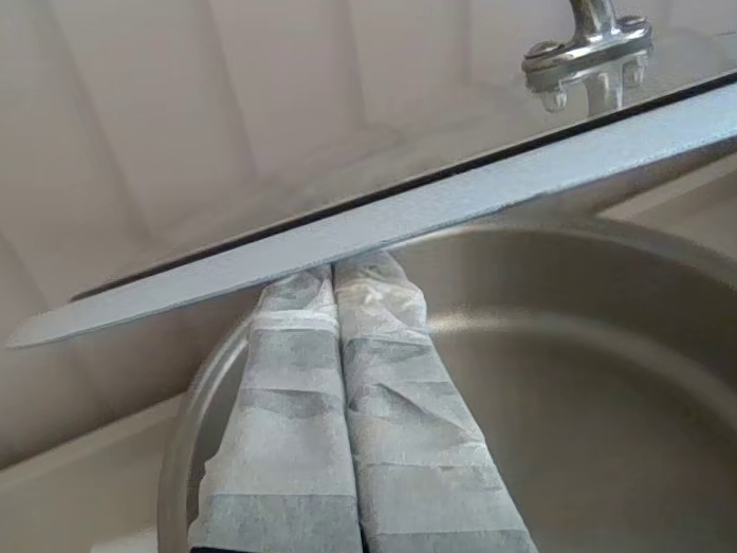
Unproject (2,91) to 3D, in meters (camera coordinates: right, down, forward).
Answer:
(-0.173, -0.088, 0.309)

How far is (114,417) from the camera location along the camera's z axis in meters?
0.47

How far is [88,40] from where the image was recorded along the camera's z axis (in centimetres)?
31.4

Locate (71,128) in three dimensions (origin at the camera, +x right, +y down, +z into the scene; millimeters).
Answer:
(-152, -76, 337)

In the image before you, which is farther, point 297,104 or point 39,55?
point 297,104

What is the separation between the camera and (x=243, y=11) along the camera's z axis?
0.34m

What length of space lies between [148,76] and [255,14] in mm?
62

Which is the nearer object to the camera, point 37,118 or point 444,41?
point 37,118

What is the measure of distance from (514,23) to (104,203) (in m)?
0.26

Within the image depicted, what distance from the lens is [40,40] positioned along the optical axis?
0.30m

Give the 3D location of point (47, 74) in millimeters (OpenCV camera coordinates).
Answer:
(-153, -97, 314)

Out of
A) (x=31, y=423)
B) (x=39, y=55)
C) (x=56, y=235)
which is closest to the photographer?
(x=39, y=55)

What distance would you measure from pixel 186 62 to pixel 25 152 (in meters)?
0.09

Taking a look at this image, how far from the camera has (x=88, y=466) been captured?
43.2cm

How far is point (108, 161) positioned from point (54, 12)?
8.4 cm

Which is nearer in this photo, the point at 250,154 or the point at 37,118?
the point at 37,118

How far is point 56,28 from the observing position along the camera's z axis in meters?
0.30

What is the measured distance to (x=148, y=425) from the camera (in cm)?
44.2

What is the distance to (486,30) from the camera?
0.41m

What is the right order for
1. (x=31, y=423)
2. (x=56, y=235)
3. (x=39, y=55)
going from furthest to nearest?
1. (x=31, y=423)
2. (x=56, y=235)
3. (x=39, y=55)

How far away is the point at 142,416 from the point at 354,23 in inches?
11.03

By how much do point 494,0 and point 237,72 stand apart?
0.502 ft

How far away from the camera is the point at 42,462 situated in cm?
43.3
